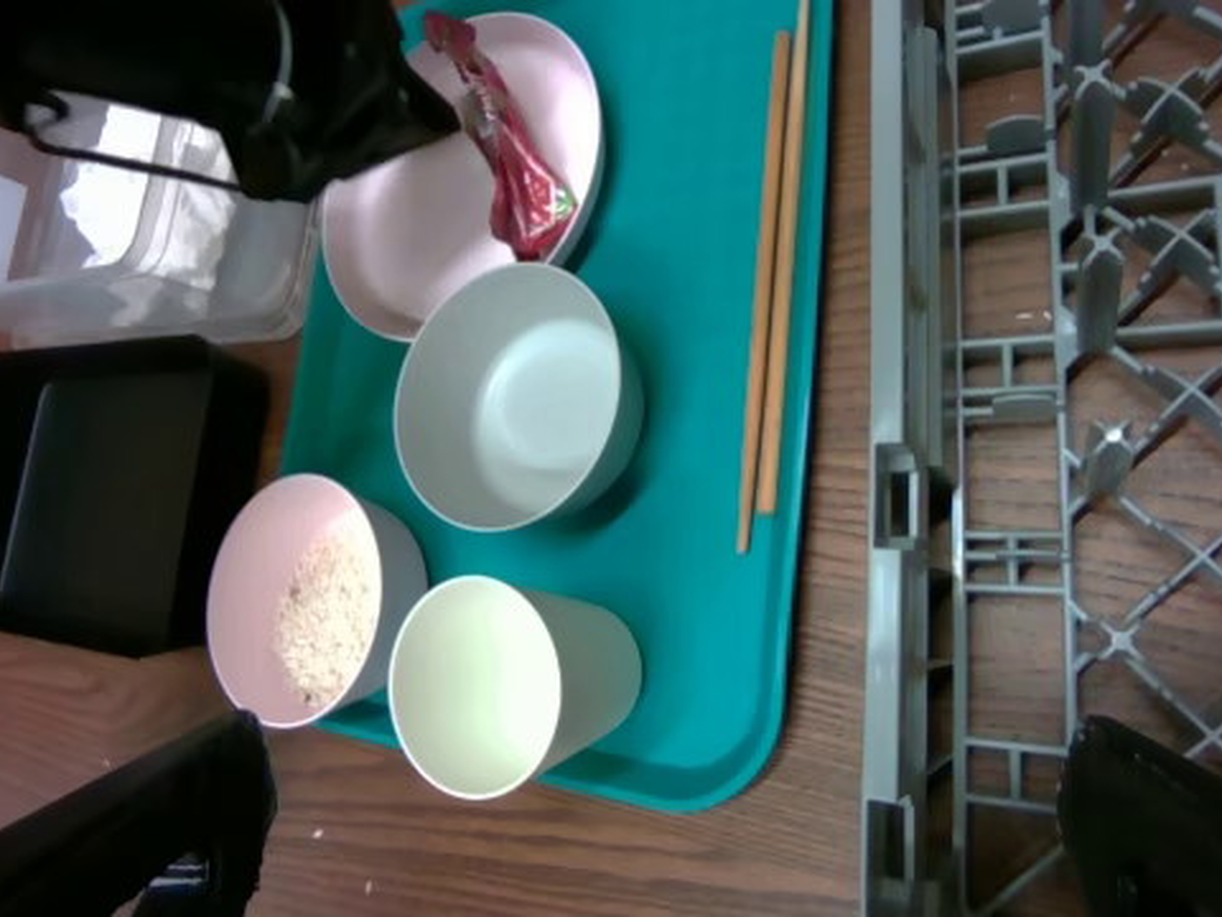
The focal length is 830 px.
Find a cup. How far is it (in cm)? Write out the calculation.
Location: (512, 686)
Edges: (398, 734), (604, 612)
Apparent size = √((604 - 398)² + (734 - 612)²) = 239 px
Physical size ≈ 9.0 cm
Depth = focal length · physical size / apparent size = 830 · 9.0 / 239 = 31.3 cm
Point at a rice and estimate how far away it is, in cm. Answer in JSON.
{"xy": [327, 602], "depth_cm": 43.4}
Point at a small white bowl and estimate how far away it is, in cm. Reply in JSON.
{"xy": [520, 383], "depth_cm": 41.0}
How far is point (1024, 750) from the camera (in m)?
0.28
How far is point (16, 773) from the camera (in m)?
0.55
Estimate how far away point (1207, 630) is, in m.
0.27
